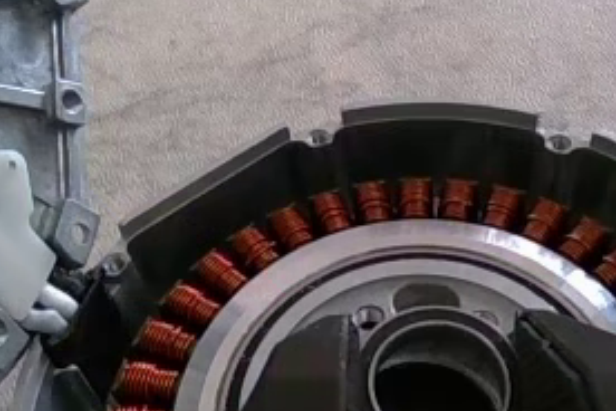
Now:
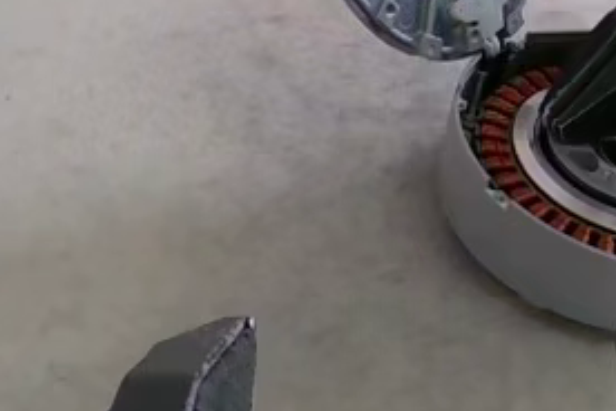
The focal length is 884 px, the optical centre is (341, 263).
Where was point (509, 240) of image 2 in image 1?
out of view
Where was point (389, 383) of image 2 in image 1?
out of view
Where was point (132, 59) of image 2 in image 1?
out of view
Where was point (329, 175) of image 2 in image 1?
out of view
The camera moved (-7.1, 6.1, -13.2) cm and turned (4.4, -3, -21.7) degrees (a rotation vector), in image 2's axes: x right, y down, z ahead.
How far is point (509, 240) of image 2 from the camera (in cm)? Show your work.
Match in image 1: out of view, so can't triangulate
Depth by eye ≈ 21.2 cm
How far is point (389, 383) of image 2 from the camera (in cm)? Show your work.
Match in image 1: out of view, so can't triangulate
Depth by eye ≈ 20.2 cm
